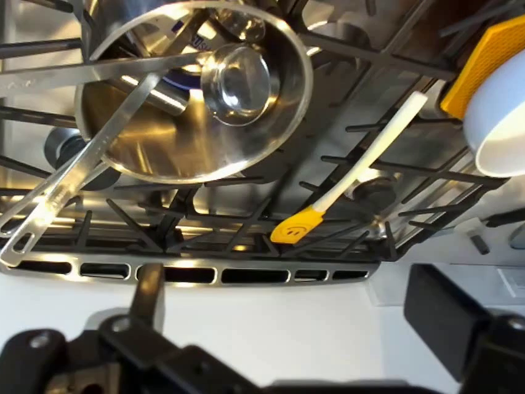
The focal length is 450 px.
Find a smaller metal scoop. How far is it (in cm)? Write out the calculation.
Location: (240, 85)
Endpoints: (214, 51), (259, 117)
Size in pixels = √((259 - 214)² + (117 - 51)²) = 80 px
Actual size ≈ 6.8 cm
Depth = focal length · actual size / size in pixels = 450 · 6.8 / 80 = 38.2 cm
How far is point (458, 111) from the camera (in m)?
0.521
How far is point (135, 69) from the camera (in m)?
0.333
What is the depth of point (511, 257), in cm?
107.7
